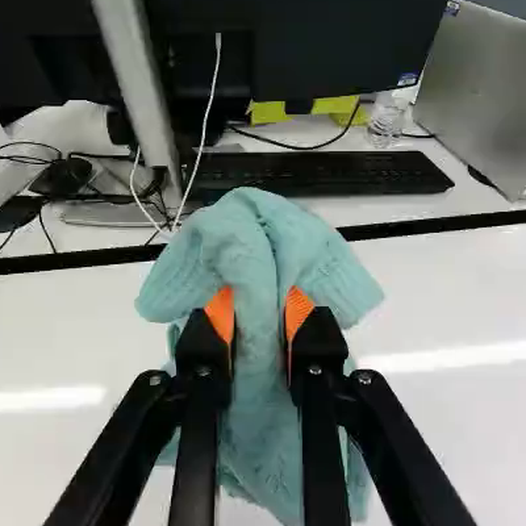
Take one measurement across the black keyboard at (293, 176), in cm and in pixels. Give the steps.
Real span ≈ 41.6 cm
Edges: (196, 177), (444, 175)
Span in pixels = √((444 - 196)² + (177 - 175)²) = 248 px
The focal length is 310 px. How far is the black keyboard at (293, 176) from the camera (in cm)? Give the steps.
Depth = focal length × real span / span in pixels = 310 × 41.6 / 248 = 52.0 cm
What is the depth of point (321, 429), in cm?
10.4
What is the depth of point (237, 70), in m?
0.430
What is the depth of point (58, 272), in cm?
42.0
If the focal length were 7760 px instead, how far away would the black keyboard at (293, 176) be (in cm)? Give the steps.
Depth = focal length × real span / span in pixels = 7760 × 41.6 / 248 = 1301.7 cm
